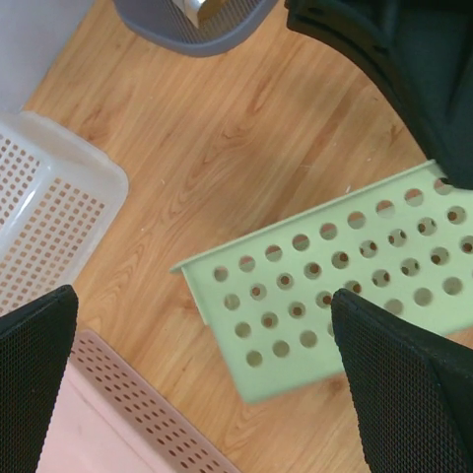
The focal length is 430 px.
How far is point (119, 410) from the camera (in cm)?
39.9
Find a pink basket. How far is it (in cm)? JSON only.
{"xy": [119, 431], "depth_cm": 38.4}
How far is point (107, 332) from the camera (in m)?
0.508
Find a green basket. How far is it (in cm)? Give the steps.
Location: (453, 255)
Endpoints: (393, 177), (455, 330)
Size in pixels = √((455 − 393)² + (330 − 177)²) = 165 px
Physical size ≈ 7.8 cm
Distance from the camera = focal length × physical size ÷ size in pixels = 430 × 7.8 ÷ 165 = 20.3 cm
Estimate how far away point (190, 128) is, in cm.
53.5
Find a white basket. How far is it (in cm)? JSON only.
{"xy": [1, 221], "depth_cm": 47.5}
